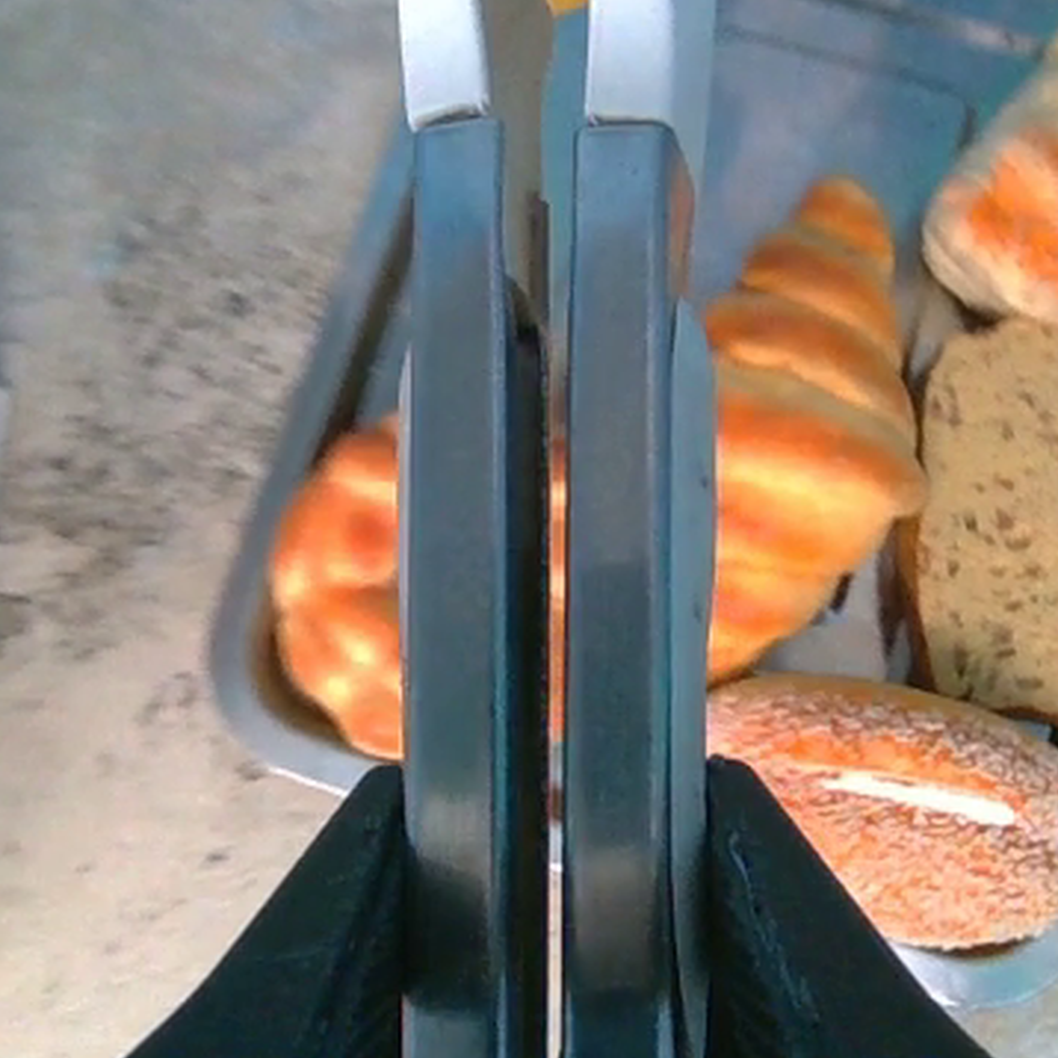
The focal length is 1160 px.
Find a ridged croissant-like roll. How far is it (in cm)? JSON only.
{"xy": [820, 471], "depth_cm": 29.8}
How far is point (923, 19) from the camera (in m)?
0.377
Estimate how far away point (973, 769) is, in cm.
27.4
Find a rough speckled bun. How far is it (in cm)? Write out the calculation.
Pixel: (958, 826)
Endpoints: (815, 677), (1049, 923)
Apparent span = sqrt((1049 - 815)^2 + (923 - 677)^2) = 340 px
Physical span ≈ 8.1 cm
Distance = focal length * physical span / apparent span = 1160 * 8.1 / 340 = 27.6 cm
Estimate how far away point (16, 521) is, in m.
0.359
